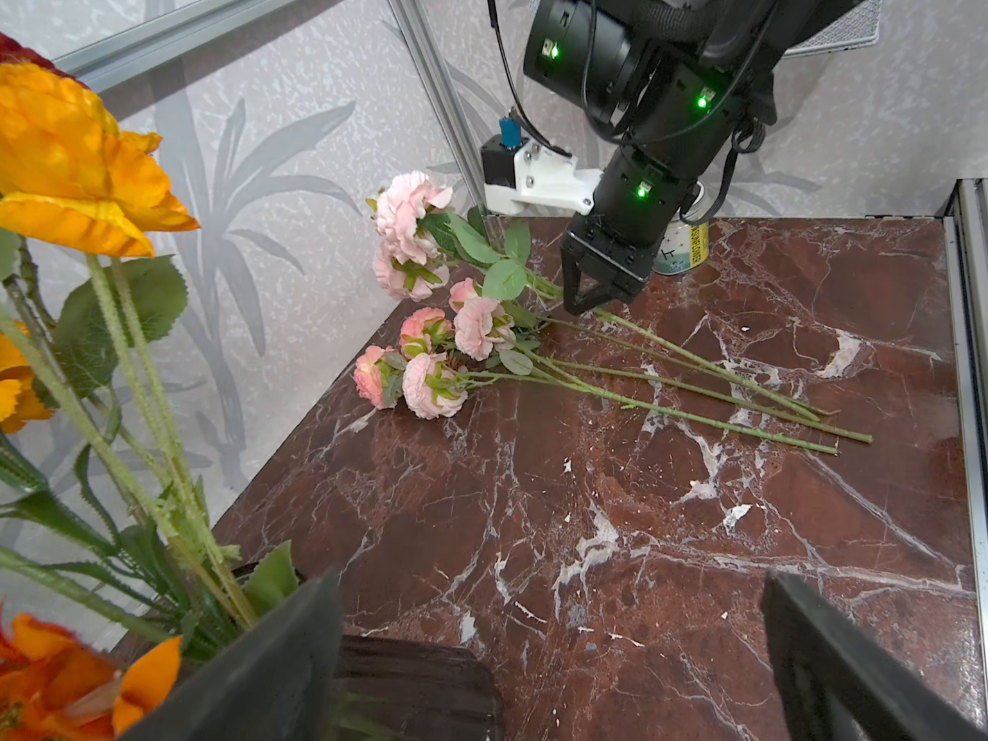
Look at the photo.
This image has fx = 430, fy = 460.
left or right from the fingertips to the stem seen at (569,365) = right
the stem seen at (569,365) depth along approach from the fingertips (inches) = 15.6
